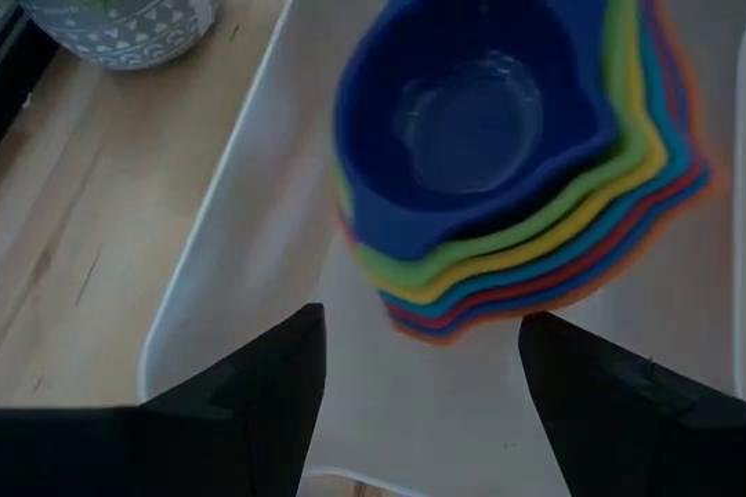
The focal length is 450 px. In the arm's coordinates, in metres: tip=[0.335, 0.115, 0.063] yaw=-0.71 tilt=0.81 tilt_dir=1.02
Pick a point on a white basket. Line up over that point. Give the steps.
White basket: pixel (431, 430)
Going straight down, the gripper lands at: (448, 375)
Offset right in the picture ~ -0.007 m
Offset up in the picture ~ -0.018 m
Picture right, in the arm's axes = (cos(yaw), sin(yaw)) = (cos(-0.71), sin(-0.71)) = (0.758, -0.652)
Picture up, in the arm's axes = (-sin(yaw), cos(yaw)) = (0.652, 0.758)
Move = offset right * picture right + offset up * picture up = -0.007 * (0.758, -0.652) + (-0.018) * (0.652, 0.758) = (-0.017, -0.009) m
New position = tip + move = (0.335, 0.115) + (-0.017, -0.009) = (0.318, 0.106) m
Distance to move = sqrt((-0.017)**2 + (-0.009)**2) = 0.019 m
Already lined up (within 0.02 m)? 0.019 < 0.02, so yes
